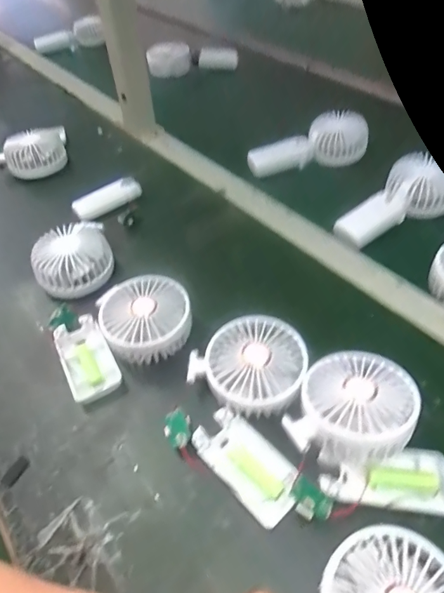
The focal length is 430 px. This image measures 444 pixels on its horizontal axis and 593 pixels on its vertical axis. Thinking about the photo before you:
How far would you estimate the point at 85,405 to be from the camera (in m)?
0.398

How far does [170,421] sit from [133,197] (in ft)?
1.123

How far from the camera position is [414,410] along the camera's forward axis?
322mm

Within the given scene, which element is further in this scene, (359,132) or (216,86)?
(216,86)

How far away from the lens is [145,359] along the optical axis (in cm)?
42.4

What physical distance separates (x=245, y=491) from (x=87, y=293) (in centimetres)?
27.9

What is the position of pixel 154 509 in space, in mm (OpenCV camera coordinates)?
(-53, 166, 338)

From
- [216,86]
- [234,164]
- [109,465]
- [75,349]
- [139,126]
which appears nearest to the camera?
[109,465]

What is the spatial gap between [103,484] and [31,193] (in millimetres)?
547

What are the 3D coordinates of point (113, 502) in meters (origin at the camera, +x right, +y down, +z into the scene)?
(-0.086, 0.163, 0.345)

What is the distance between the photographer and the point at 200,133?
979 mm

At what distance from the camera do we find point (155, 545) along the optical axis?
0.323 m

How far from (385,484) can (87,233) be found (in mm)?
406

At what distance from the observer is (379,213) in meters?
0.538

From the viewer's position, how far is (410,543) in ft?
0.900

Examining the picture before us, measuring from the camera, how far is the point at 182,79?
0.929 meters

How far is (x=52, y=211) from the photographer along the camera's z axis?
2.538 feet

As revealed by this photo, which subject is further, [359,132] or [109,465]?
[359,132]

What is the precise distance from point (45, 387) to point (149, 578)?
7.56 inches

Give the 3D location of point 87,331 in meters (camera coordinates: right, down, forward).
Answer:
(-0.139, 0.036, 0.449)

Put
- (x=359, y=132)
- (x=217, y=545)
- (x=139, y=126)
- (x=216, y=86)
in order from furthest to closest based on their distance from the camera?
(x=216, y=86) > (x=139, y=126) > (x=359, y=132) > (x=217, y=545)

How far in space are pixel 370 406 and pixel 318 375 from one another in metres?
0.049

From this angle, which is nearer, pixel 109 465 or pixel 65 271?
pixel 109 465
